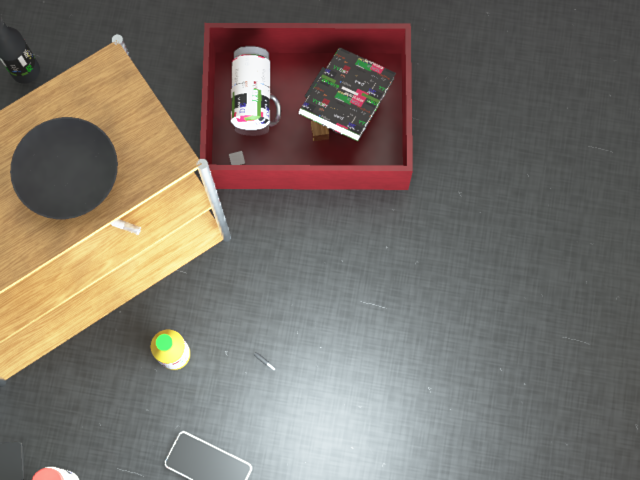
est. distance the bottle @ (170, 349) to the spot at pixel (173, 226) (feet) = 0.7
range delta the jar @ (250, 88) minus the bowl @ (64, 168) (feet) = 1.2
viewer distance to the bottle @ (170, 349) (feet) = 6.7
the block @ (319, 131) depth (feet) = 7.4
